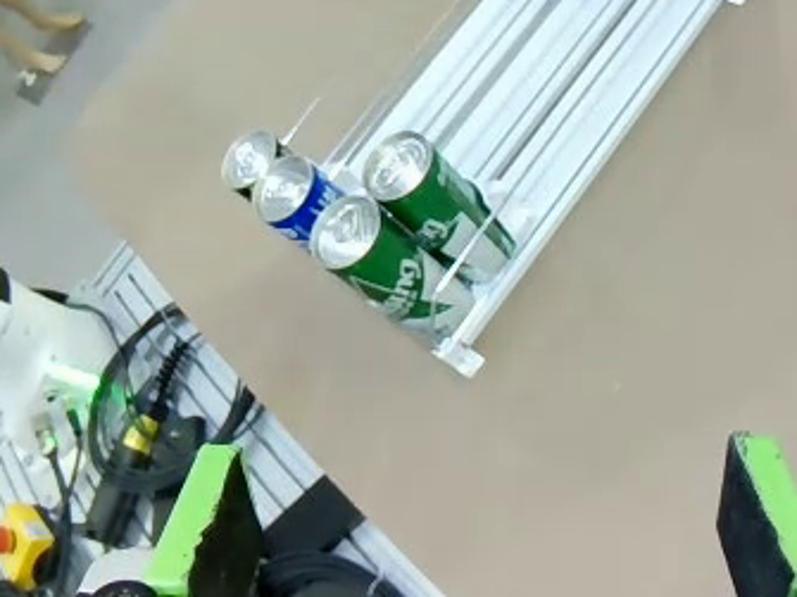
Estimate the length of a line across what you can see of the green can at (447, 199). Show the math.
Real size: about 4.9 cm
Endpoints: (415, 232), (467, 180)
Size in the image = sqrt((467 - 415)^2 + (232 - 180)^2) = 74 px
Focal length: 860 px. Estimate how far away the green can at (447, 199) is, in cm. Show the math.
Distance from the camera = focal length * real size / size in the image = 860 * 4.9 / 74 = 56.9 cm
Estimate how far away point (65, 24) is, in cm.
320.0
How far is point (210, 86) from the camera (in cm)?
92.8
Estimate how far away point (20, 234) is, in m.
2.693
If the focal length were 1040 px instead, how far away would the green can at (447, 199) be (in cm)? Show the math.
Distance from the camera = focal length * real size / size in the image = 1040 * 4.9 / 74 = 68.9 cm
